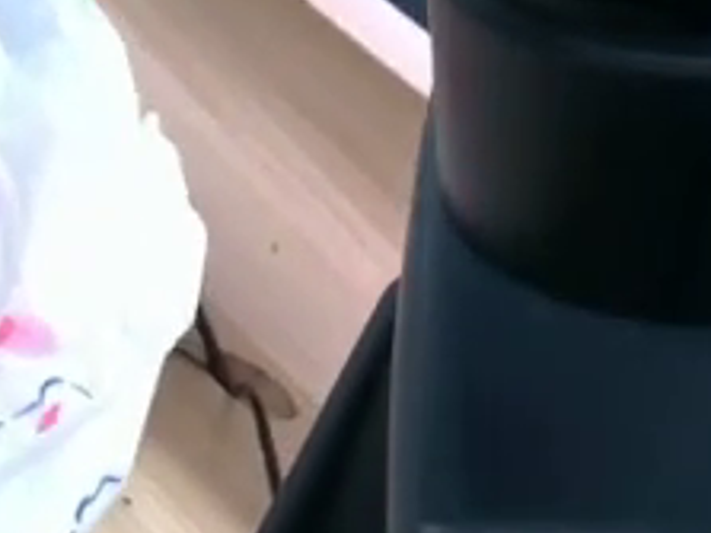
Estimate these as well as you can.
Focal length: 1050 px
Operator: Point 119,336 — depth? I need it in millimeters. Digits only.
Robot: 308
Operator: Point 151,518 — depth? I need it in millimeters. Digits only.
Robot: 347
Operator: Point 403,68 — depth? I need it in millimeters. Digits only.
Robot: 387
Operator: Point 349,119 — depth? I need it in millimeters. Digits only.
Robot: 512
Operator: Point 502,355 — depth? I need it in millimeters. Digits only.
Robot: 61
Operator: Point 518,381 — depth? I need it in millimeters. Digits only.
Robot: 60
